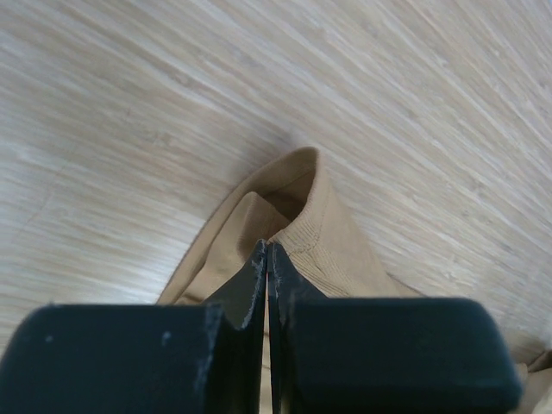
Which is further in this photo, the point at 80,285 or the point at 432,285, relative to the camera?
the point at 432,285

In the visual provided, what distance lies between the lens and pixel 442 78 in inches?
9.93

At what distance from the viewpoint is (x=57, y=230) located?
0.174 meters

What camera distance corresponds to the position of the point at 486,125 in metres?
0.283

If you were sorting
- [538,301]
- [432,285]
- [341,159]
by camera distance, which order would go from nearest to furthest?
[341,159] → [432,285] → [538,301]

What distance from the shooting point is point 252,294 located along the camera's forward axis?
3.52 inches

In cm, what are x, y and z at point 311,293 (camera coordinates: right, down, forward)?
(0.9, 2.3, 9.0)

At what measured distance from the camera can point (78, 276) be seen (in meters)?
0.183

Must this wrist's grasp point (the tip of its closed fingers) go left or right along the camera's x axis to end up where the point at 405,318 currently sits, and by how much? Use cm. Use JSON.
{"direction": "right", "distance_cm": 1.6}

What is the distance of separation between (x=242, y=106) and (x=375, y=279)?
0.523ft

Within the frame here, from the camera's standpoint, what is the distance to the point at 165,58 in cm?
17.6

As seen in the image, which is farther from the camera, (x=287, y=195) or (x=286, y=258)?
(x=287, y=195)

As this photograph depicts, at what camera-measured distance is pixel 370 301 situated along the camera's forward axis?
0.115ft

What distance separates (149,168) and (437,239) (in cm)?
23.9

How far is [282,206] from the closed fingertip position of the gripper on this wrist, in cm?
7.0

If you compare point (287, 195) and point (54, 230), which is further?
point (287, 195)

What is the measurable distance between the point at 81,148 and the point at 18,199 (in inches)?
1.52

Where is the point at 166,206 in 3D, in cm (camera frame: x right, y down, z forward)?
(-6.3, -0.1, 19.4)

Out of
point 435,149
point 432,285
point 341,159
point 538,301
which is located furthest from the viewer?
point 538,301

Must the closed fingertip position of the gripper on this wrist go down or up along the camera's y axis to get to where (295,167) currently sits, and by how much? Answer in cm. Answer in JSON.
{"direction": "up", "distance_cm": 4.3}

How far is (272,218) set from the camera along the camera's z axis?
0.210m

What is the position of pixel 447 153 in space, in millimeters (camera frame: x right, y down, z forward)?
(138, -45, 272)

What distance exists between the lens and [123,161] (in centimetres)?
18.0

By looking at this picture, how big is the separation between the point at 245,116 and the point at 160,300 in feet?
0.399

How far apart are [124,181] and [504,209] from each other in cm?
32.8

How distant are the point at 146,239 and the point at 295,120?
0.115 m

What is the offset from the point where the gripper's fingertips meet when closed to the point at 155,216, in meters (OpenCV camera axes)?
(-0.066, -0.014, 0.043)
